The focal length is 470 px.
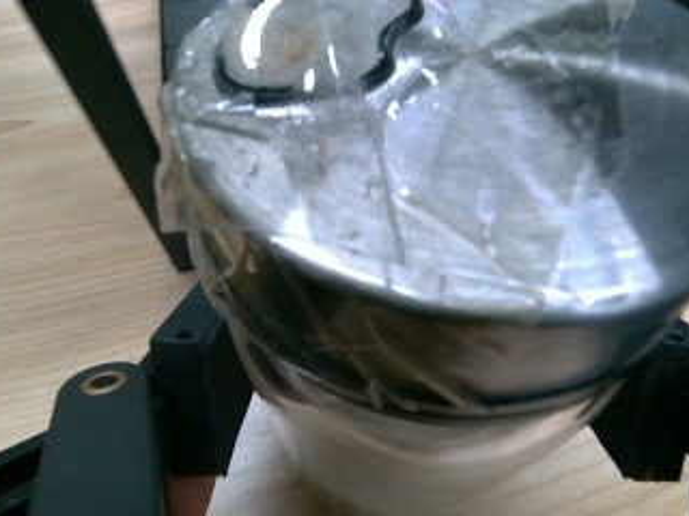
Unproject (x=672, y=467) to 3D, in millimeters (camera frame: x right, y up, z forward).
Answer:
(53, -34, 72)

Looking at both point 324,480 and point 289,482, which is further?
point 289,482

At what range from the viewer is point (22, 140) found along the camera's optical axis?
19.6cm

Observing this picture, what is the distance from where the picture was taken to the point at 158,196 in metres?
0.126

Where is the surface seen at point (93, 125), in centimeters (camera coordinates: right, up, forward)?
(-5.5, 2.9, 10.5)

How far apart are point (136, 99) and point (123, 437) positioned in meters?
0.077

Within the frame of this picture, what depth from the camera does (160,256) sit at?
16.1cm

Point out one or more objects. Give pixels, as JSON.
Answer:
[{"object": "metal-lidded jar", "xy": [463, 216]}]

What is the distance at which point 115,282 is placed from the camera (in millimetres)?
156

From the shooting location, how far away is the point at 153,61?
226 millimetres

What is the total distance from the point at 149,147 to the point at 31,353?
78 millimetres

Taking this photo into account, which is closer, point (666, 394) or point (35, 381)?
point (666, 394)

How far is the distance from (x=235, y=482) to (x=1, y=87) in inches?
8.22

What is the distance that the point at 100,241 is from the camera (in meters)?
0.166

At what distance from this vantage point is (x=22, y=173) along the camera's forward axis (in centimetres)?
18.5

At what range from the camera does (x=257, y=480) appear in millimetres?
121

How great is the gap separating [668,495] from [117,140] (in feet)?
0.500

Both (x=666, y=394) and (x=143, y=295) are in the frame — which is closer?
(x=666, y=394)
